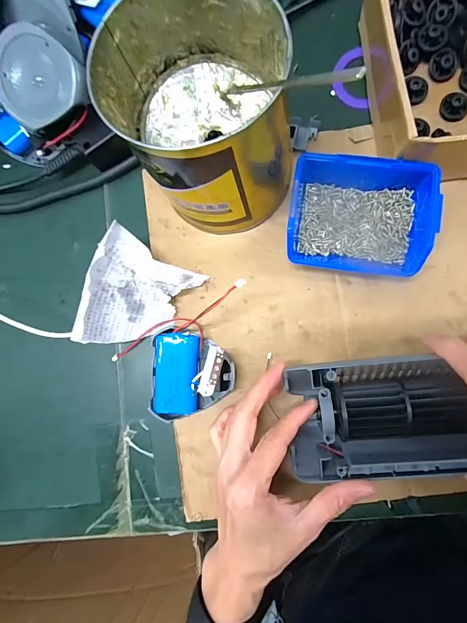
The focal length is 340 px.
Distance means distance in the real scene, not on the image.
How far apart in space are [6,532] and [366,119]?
1.663 ft

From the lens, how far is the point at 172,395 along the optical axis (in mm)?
292

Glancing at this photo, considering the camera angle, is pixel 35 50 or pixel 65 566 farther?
pixel 65 566

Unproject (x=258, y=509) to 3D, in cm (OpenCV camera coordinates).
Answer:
(1.7, 13.2, 22.4)

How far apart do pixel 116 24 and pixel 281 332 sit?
24.5 centimetres

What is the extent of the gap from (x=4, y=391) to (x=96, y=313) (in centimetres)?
14.1

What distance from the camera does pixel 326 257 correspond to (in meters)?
0.294

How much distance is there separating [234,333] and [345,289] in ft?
0.350

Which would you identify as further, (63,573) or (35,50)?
(63,573)

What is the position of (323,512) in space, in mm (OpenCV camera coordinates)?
(63, 140, 231)

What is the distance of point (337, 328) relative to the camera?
300 millimetres

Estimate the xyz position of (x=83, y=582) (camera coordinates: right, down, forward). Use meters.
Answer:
(-0.358, 0.655, 0.832)

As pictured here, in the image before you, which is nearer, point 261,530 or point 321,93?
point 261,530

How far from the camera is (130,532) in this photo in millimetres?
303

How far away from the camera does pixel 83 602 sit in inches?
24.31

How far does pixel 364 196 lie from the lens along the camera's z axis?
0.293 meters

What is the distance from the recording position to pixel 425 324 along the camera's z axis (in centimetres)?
28.4

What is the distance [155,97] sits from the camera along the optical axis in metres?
0.277

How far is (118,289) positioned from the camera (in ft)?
1.025

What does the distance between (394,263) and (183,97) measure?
216 mm

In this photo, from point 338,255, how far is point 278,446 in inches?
6.48

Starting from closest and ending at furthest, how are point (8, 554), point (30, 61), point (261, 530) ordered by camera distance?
point (261, 530)
point (30, 61)
point (8, 554)

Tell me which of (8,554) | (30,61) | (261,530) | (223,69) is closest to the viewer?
(261,530)
